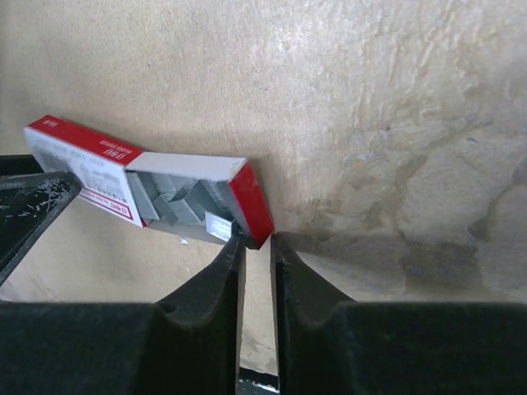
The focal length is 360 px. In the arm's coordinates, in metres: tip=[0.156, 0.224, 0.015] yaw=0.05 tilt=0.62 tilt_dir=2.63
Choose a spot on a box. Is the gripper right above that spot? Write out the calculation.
Box: at (183, 194)
Going straight down, the gripper lands at: (258, 240)
Error right in the picture ≈ -0.033 m
Error up in the picture ≈ 0.016 m
Picture right, in the arm's axes = (cos(yaw), sin(yaw)) = (cos(0.05), sin(0.05)) = (0.999, 0.050)
Picture up, in the arm's axes = (-sin(yaw), cos(yaw)) = (-0.050, 0.999)
Move = error right * picture right + error up * picture up = -0.033 * (0.999, 0.050) + 0.016 * (-0.050, 0.999) = (-0.034, 0.014) m
New position = tip + move = (0.156, 0.224) + (-0.034, 0.014) = (0.122, 0.238) m
Length of the move = sqrt((-0.034)^2 + 0.014^2) = 0.037 m
Lined up (within 0.02 m)? 0.037 >= 0.02, so no
